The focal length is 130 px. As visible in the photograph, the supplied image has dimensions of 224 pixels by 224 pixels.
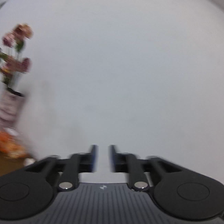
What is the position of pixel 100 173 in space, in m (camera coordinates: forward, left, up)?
(0.542, 0.048, -0.282)

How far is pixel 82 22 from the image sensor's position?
1.986 feet

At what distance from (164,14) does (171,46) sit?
23.2 centimetres

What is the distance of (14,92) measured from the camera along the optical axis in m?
0.495

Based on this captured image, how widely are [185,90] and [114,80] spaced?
343 mm

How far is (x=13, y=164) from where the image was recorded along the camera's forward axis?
362 millimetres

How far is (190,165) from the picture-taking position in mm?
503

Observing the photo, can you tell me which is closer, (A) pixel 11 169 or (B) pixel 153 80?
(A) pixel 11 169

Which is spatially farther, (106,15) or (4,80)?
(106,15)

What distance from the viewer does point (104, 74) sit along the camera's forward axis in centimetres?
57.0

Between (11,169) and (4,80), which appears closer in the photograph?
(11,169)

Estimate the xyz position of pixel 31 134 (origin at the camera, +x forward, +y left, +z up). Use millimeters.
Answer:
(578, 427, -115)

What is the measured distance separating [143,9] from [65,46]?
0.506 meters

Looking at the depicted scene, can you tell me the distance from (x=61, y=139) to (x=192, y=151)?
63.6cm

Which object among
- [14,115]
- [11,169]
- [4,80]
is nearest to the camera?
[11,169]

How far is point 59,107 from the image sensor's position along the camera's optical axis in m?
0.580

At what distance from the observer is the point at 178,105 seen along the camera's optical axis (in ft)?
1.739

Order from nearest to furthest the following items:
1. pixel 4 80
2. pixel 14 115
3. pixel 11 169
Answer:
1. pixel 11 169
2. pixel 4 80
3. pixel 14 115

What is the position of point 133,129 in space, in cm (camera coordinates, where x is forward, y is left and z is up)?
(54.4, -9.1, -7.4)

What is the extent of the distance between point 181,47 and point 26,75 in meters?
0.874

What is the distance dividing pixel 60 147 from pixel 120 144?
28.6cm

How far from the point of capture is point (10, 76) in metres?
0.455

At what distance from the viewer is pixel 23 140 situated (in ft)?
1.712
